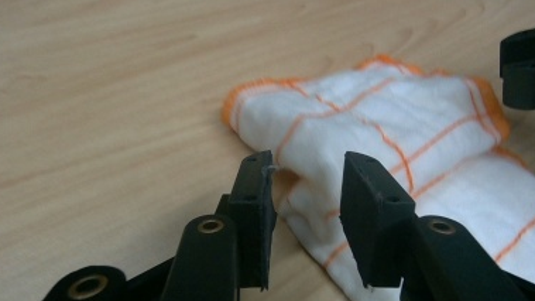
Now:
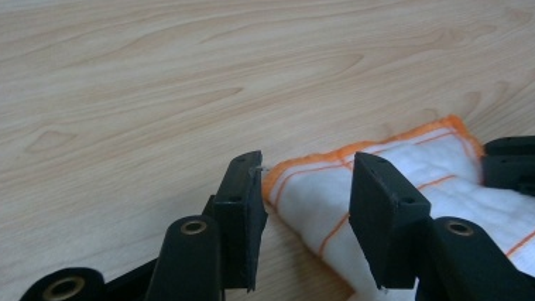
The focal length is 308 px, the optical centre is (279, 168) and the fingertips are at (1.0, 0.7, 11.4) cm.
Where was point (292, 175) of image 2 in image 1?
[247, 99]
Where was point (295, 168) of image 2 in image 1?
[249, 91]
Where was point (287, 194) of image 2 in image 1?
[243, 115]
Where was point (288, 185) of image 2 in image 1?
[244, 108]
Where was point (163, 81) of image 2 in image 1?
[122, 32]
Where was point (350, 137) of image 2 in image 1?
[296, 68]
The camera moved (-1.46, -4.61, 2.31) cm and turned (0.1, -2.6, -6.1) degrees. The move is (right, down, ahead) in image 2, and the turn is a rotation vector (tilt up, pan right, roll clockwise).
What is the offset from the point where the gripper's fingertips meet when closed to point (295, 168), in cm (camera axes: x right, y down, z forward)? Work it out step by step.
Same point in image 1: (249, 91)
Lens distortion: small
Without the rotation = (249, 91) rotated by (-0.1, 2.6, 6.1) degrees = (271, 90)
Parallax in y = 90 - 168 = -78 px
Pixels from centre = 90 - 168 = -78 px
Depth = (focal length × move down - pixels from centre × move ahead) / parallax = (308 × (-4.61) - (-78) × 2.31) / (-78) = (-1419.88 - (-180.18)) / (-78) = -1239.7 / (-78) = 15.9 cm
Right of the camera = (x - centre x) × depth / focal length = (295 - 279) × 15.9 / 308 = 0.8 cm
Down from the camera = (y - centre y) × depth / focal length = (168 - 168) × 15.9 / 308 = 0.0 cm
Offset = (right, down, depth) - fingertips = (0.8, 0.0, 15.9) - (1.0, 0.7, 11.4) = (-0.2, -0.7, 4.5) cm
Between the fingers? no
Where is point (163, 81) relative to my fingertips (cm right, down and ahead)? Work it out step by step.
Same point in image 1: (122, 32)
Lens distortion: small
Without the rotation = (122, 32) rotated by (-0.1, 2.6, 6.1) degrees = (154, 21)
Parallax in y = 21 - 81 = -60 px
Pixels from centre = 21 - 168 = -147 px
Depth = (focal length × move down - pixels from centre × move ahead) / parallax = (308 × (-4.61) - (-147) × 2.31) / (-60) = (-1419.88 - (-339.57)) / (-60) = -1080.31 / (-60) = 18.0 cm
Right of the camera = (x - centre x) × depth / focal length = (163 - 279) × 18.0 / 308 = -6.8 cm
Down from the camera = (y - centre y) × depth / focal length = (81 - 168) × 18.0 / 308 = -5.1 cm
Offset = (right, down, depth) - fingertips = (-6.8, -5.1, 18.0) - (1.0, 0.7, 11.4) = (-7.8, -5.8, 6.6) cm
Between the fingers? no
